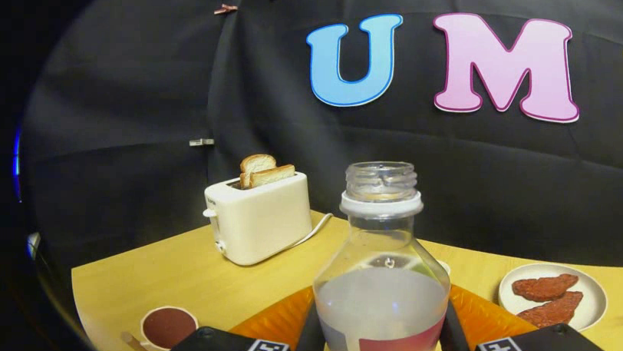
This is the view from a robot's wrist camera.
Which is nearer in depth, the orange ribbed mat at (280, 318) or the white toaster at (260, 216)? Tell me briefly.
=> It looks like the orange ribbed mat is nearer.
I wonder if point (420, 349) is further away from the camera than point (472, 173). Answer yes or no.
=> no
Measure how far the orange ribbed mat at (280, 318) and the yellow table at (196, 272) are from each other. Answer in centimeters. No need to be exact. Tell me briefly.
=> They're about 43 cm apart.
